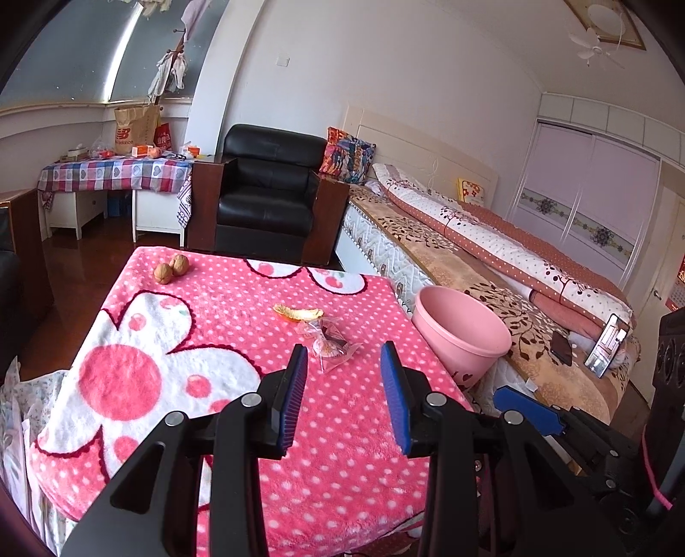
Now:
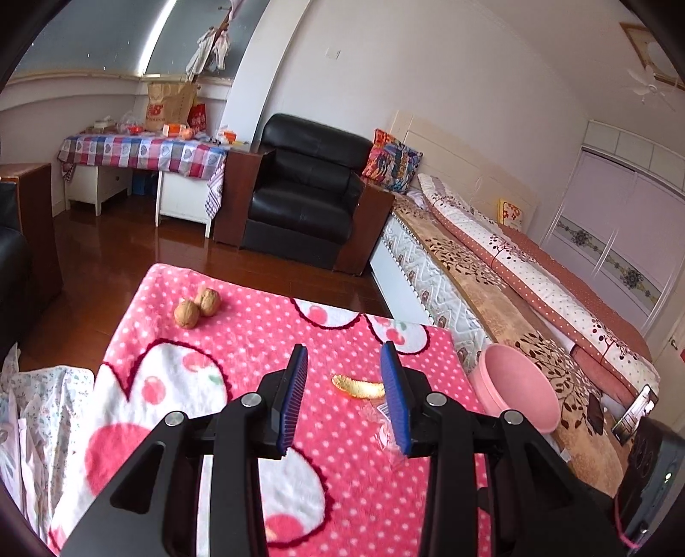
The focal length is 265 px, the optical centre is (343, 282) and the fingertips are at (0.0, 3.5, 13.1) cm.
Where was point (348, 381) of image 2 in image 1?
[288, 309]
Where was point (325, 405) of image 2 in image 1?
[267, 326]
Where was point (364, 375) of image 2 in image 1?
[303, 307]
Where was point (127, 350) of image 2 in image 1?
[118, 299]
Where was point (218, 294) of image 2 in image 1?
[187, 259]
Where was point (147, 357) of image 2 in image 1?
[134, 302]
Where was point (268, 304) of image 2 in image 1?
[226, 264]
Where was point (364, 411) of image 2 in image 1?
[299, 328]
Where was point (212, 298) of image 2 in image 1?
[182, 260]
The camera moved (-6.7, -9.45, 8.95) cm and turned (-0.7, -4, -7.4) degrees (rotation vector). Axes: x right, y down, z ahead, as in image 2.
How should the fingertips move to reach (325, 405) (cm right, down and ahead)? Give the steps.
Same point in image 1: (267, 326)
Lens distortion: too large to triangulate
Estimated depth ≈ 27.8 cm
Right of the camera ≈ -2.1 cm
Down from the camera ≈ 14.0 cm
From the fingertips = (right, down, depth) - fingertips = (-2.1, 14.0, 27.8) - (0.0, 3.5, 13.1) = (-2.1, 10.5, 14.7) cm
Between the fingers? no
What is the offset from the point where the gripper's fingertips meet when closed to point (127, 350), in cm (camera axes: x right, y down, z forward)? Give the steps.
Same point in image 1: (118, 299)
Lens distortion: too large to triangulate
Estimated depth ≈ 21.2 cm
Right of the camera ≈ -23.9 cm
Down from the camera ≈ 7.6 cm
From the fingertips = (right, down, depth) - fingertips = (-23.9, 7.6, 21.2) - (0.0, 3.5, 13.1) = (-23.9, 4.1, 8.1) cm
Between the fingers? no
